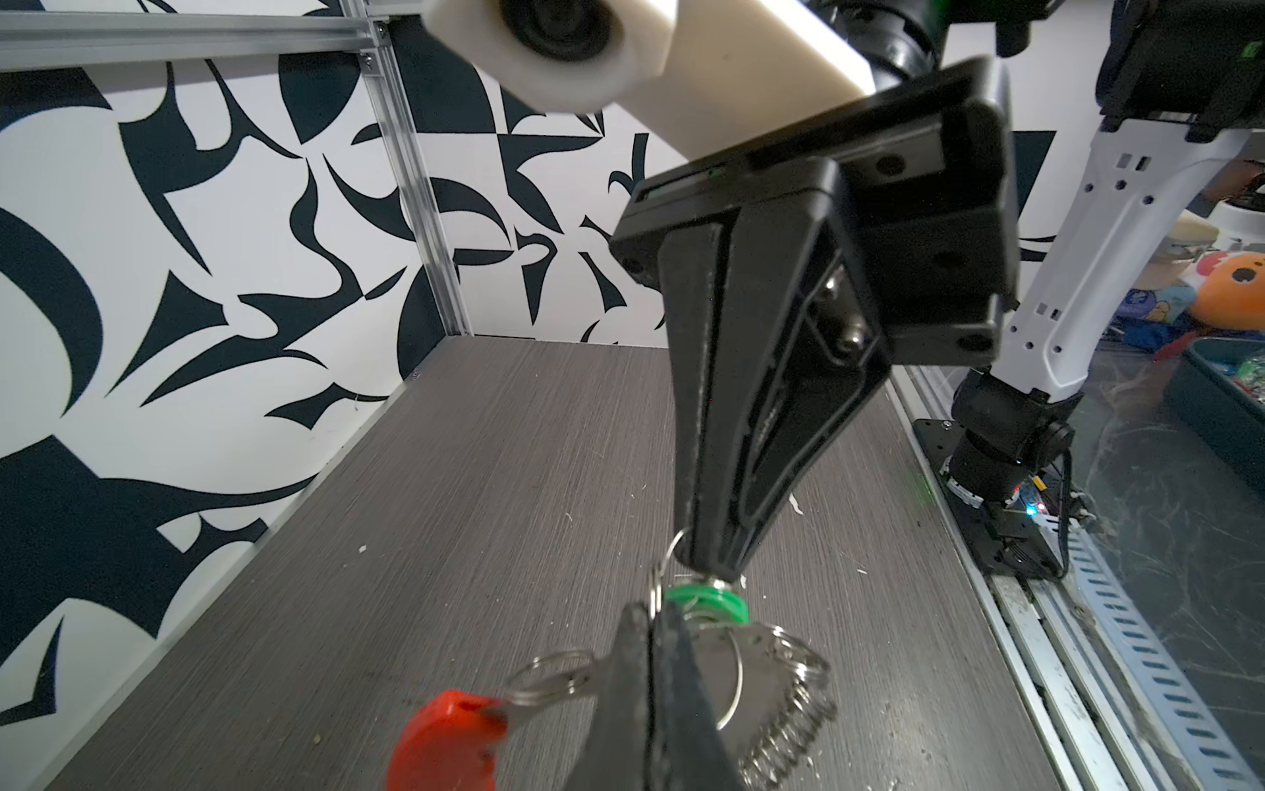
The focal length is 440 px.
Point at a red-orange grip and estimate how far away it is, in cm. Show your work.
Location: (441, 759)
Endpoints: (400, 740), (499, 740)
Apparent span = 499 - 400 = 99 px
Physical span ~ 2.3 cm
Depth = focal length * physical span / apparent span = 440 * 2.3 / 99 = 10.2 cm
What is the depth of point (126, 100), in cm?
37.2
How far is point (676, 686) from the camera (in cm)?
6.8
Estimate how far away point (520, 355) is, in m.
0.735
